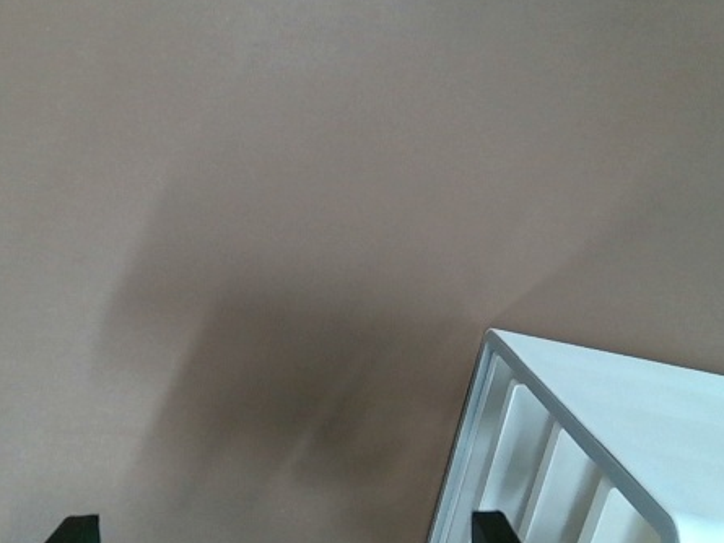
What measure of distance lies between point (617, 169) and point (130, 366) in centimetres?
41.7

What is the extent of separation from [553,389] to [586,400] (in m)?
0.020

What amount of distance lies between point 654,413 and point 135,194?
0.391 metres

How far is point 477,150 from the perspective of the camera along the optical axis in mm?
489

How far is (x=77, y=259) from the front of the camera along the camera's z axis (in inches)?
18.77

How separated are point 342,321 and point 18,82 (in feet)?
0.985

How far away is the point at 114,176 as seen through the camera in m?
0.467

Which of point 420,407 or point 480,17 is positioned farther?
point 420,407

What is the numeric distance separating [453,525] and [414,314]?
0.610 ft

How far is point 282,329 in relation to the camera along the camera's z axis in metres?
0.506

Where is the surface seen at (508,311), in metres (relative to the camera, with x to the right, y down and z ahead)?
(0.119, 0.033, 0.522)

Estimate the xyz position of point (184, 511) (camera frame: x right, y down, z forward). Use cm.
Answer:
(-15.5, 21.0, 53.4)

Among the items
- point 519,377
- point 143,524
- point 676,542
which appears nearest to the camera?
point 676,542

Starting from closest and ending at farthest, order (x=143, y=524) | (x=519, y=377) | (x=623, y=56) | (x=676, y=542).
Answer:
(x=676, y=542)
(x=519, y=377)
(x=623, y=56)
(x=143, y=524)

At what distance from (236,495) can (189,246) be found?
0.222m

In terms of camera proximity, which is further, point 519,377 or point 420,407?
point 420,407

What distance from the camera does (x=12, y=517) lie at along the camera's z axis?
0.520 meters

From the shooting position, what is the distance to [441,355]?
20.70 inches

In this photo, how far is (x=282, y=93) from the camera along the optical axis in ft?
1.528

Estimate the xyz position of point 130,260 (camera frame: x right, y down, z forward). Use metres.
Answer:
(-0.180, -0.008, 0.481)

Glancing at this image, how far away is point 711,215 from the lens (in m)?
0.519

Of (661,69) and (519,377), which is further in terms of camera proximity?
(661,69)

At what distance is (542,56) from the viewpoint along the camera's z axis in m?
0.478
